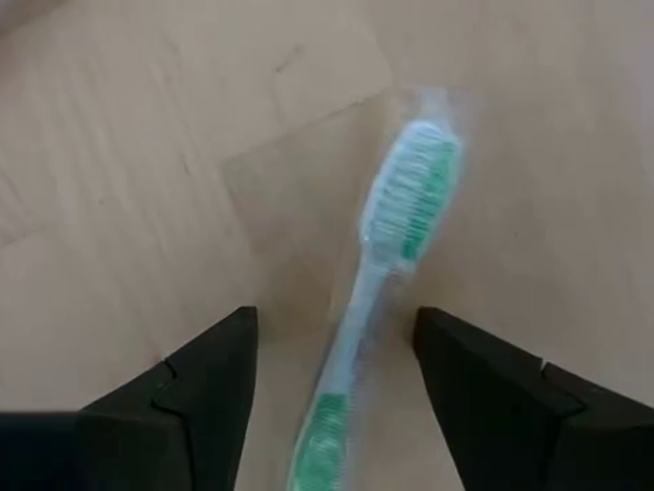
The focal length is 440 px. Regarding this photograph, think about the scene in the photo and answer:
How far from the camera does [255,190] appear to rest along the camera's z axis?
10.2 centimetres

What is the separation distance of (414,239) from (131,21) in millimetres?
82

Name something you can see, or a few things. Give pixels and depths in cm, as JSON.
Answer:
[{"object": "wrapped green-and-white toothbrush", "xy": [403, 191], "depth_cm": 10.1}]

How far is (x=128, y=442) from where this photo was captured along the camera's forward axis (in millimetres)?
41

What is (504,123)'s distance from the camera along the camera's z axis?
103 millimetres

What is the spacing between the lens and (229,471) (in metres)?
0.079

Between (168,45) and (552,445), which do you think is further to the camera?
(168,45)

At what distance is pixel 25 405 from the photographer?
10.4 centimetres

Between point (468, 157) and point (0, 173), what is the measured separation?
0.362ft

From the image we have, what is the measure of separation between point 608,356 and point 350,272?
64 millimetres

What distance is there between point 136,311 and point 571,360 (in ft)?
0.344

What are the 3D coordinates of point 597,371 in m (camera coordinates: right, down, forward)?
(0.064, 0.030, 0.109)

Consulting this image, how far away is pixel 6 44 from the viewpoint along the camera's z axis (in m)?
0.097

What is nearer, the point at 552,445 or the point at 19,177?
the point at 552,445

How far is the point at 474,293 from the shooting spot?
4.18 inches

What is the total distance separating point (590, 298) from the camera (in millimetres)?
107

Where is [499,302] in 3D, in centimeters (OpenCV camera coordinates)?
(4.0, 1.3, 10.6)
